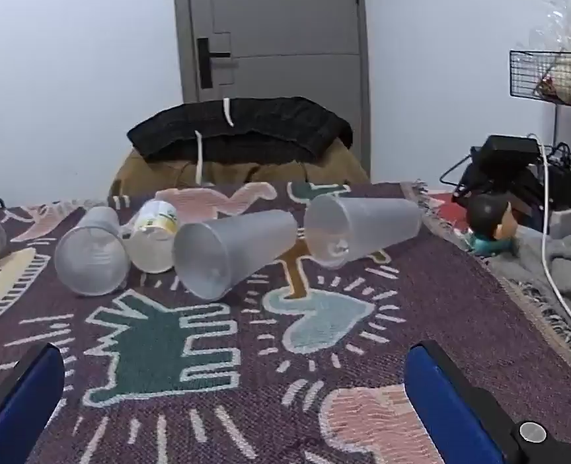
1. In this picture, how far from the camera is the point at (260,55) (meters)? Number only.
1.72
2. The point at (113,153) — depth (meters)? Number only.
1.77
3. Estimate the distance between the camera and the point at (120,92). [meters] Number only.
1.67
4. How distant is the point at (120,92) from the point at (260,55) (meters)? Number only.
0.66
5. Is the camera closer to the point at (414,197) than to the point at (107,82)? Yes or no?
Yes
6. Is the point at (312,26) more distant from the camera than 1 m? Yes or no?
Yes
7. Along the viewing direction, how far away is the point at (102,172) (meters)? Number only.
1.79
